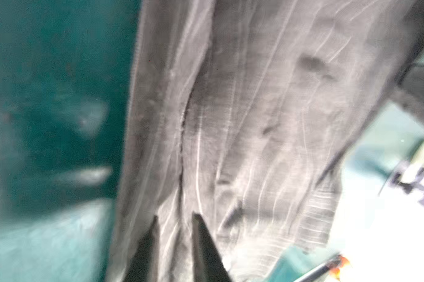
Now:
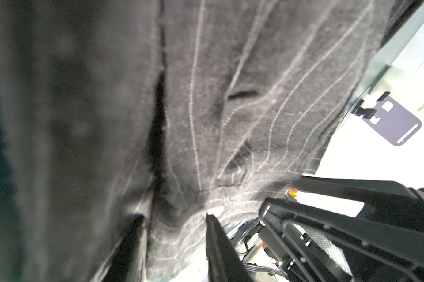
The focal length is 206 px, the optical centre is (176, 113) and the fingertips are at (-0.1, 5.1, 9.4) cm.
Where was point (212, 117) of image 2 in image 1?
[209, 193]
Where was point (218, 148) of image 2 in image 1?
[214, 212]
